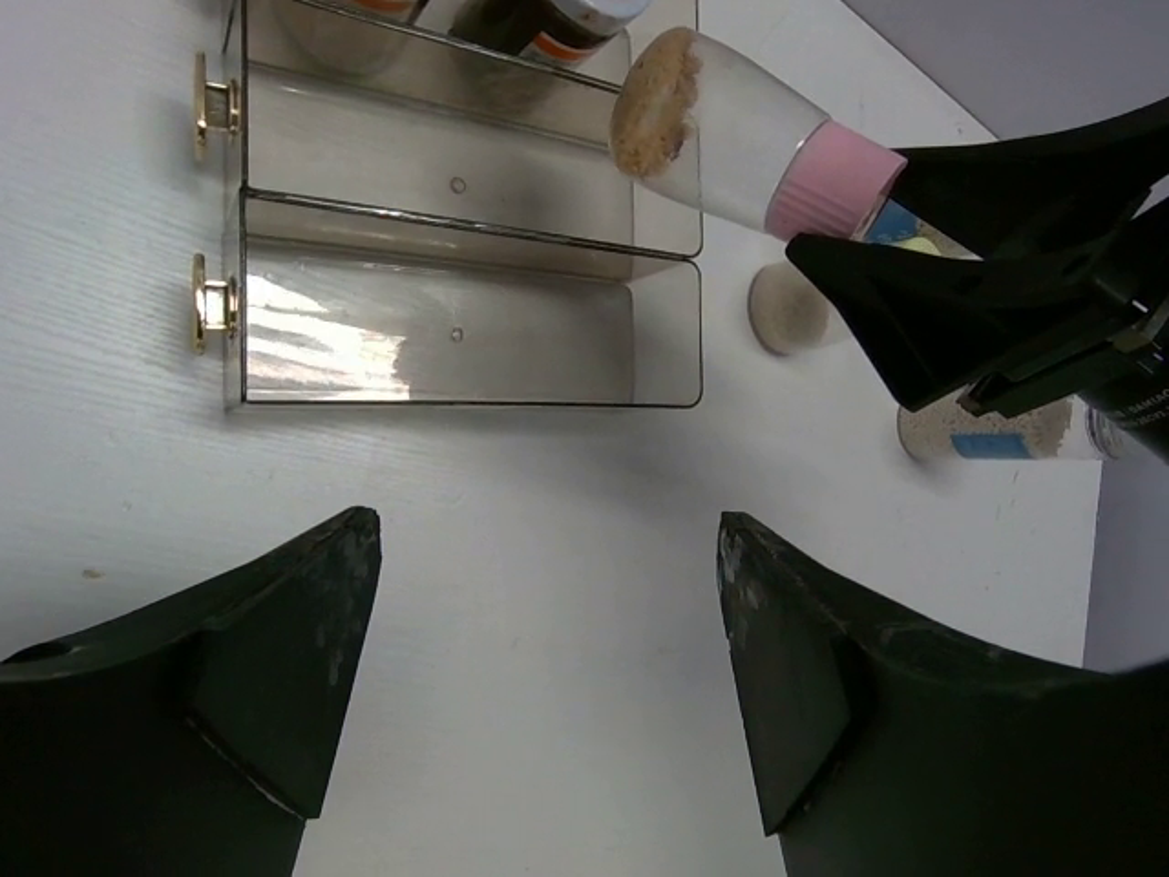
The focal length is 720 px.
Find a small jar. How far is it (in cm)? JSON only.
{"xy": [786, 169], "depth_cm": 26.7}
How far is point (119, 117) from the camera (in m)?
0.296
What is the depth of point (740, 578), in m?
0.128
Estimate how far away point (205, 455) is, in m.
0.312
